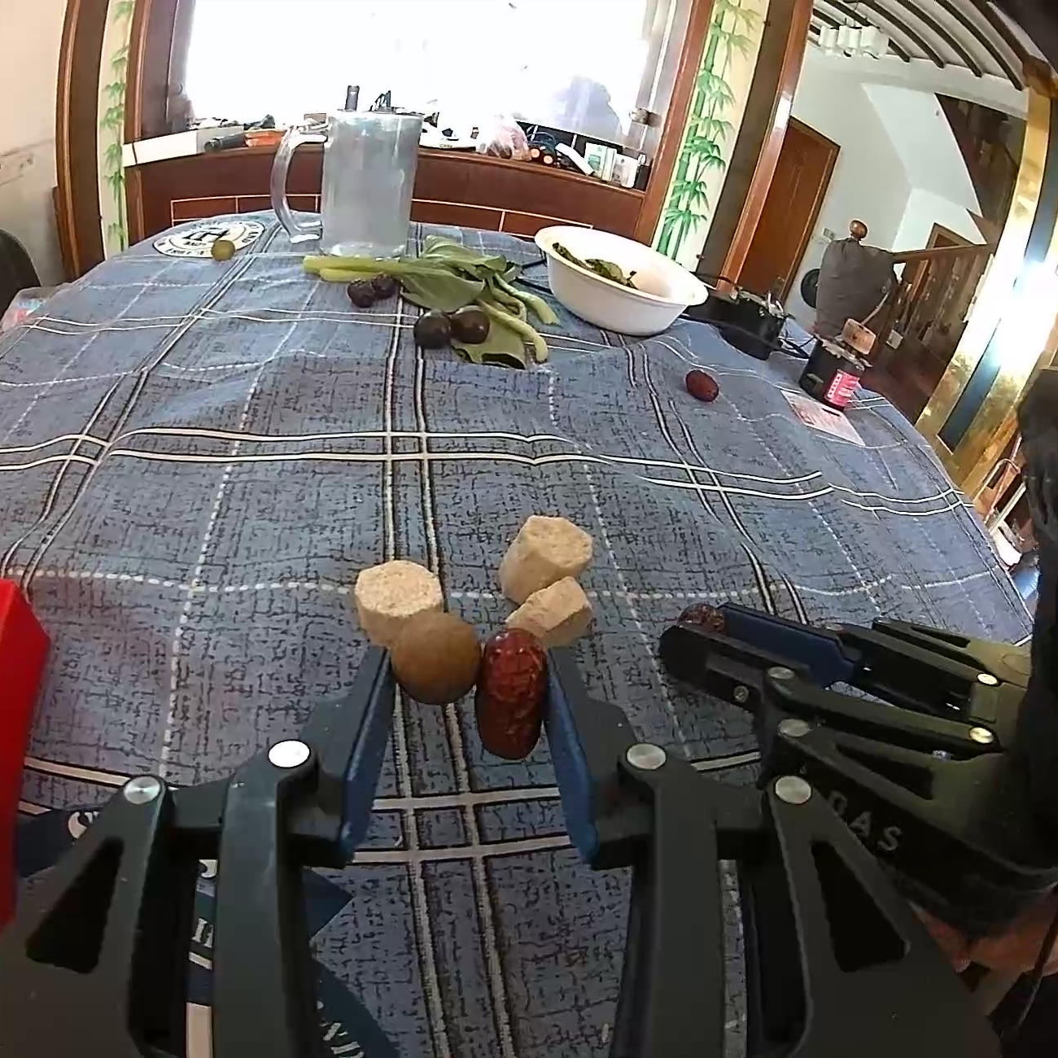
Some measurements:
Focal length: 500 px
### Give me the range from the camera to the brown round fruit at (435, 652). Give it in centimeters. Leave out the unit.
10.9

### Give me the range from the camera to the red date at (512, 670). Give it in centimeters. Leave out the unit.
10.7

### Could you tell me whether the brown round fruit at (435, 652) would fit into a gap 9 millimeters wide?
no

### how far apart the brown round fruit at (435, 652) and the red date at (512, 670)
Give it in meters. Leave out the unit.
0.017

